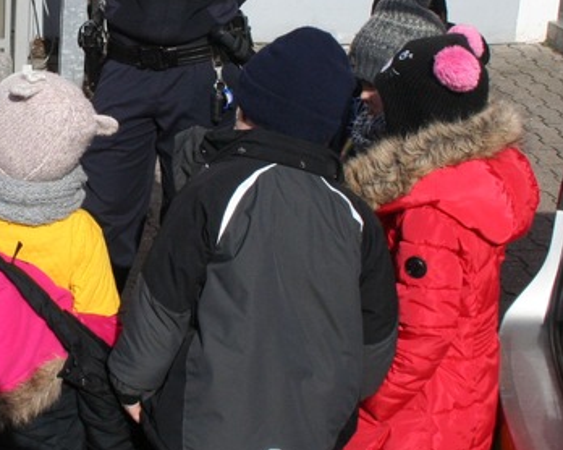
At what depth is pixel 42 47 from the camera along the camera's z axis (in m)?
8.15

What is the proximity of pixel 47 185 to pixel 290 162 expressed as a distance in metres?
0.58

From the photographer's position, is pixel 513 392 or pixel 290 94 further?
pixel 513 392

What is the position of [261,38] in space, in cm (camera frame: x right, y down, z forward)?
(-14, -128, 888)

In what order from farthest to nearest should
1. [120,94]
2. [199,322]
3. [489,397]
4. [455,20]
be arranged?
[455,20] → [120,94] → [489,397] → [199,322]

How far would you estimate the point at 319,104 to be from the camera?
2567 millimetres

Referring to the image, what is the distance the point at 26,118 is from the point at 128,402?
629 mm

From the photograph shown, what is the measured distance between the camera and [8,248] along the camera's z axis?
2.77m

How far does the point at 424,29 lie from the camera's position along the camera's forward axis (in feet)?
11.8

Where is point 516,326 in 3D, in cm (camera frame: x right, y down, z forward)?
(59, 25, 329)

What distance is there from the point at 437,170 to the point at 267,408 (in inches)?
27.9

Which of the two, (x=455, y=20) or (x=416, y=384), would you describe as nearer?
(x=416, y=384)

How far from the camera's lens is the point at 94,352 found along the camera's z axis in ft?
8.91

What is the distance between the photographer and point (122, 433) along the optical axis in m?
2.81

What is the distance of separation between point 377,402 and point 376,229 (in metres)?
0.45

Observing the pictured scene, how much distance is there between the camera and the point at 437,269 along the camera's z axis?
2.80m

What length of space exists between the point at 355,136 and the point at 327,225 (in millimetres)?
1190

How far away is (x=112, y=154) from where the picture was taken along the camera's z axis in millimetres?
4262

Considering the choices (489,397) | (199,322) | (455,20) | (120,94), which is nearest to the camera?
(199,322)

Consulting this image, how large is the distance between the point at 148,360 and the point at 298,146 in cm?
51

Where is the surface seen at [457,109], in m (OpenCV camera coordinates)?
(0.39, -0.26, 2.90)

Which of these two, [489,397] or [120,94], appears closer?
[489,397]

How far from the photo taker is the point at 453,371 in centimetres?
294
